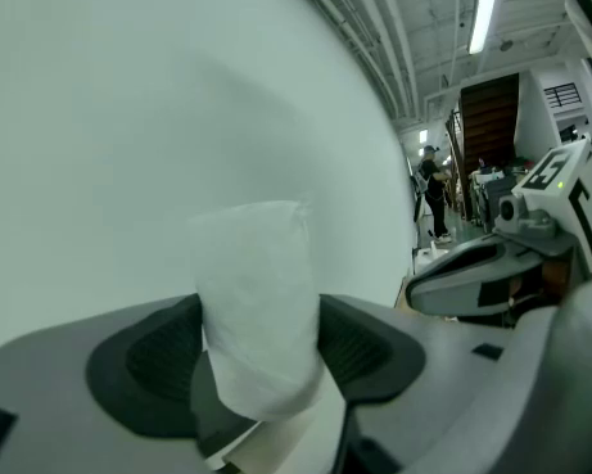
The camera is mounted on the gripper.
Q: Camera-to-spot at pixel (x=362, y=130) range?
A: Around 829mm.
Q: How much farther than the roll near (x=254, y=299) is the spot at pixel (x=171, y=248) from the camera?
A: Around 74mm.
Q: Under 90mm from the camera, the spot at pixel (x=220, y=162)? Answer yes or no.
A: No.
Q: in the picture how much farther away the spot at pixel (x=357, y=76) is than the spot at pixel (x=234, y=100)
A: Around 911mm.
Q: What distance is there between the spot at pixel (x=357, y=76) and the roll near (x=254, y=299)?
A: Around 1651mm.
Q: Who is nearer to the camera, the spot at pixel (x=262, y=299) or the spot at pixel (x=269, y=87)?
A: The spot at pixel (x=262, y=299).
